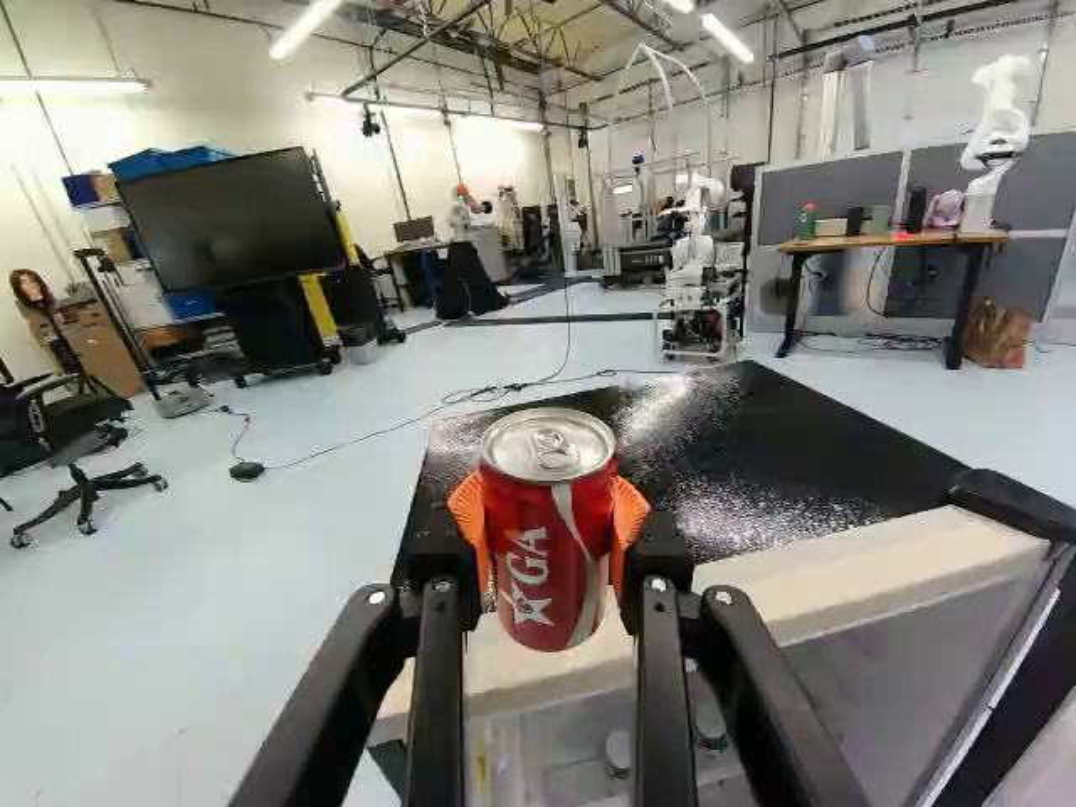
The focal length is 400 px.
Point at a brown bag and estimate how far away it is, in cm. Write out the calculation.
Pixel: (996, 332)
Opposite edges: (990, 365), (1001, 307)
Span in pixels = sqrt((1001 - 990)^2 + (365 - 307)^2) = 59 px
Real span ≈ 31.4 cm
Distance from the camera = focal length * real span / span in pixels = 400 * 31.4 / 59 = 212.9 cm
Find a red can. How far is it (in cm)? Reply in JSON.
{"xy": [547, 469], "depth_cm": 15.6}
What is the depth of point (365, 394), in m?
3.223
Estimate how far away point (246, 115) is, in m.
4.821
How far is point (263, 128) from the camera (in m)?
4.971
